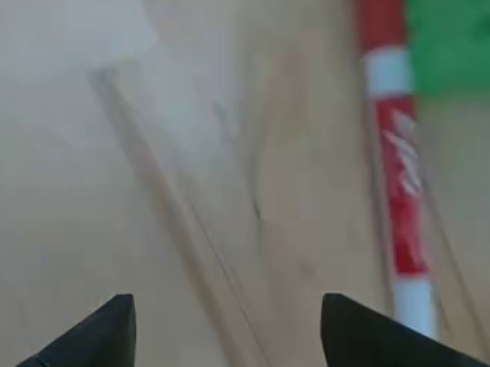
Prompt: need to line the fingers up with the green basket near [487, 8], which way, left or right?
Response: right

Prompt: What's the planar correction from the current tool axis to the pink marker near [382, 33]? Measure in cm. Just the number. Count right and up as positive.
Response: (+4.1, +5.9)

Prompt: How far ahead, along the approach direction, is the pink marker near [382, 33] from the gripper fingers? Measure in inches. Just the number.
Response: 1.5

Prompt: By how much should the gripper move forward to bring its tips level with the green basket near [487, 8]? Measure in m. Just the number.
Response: 0.011

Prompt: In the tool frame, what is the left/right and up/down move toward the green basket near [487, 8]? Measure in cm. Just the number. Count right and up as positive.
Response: (+5.2, +6.4)

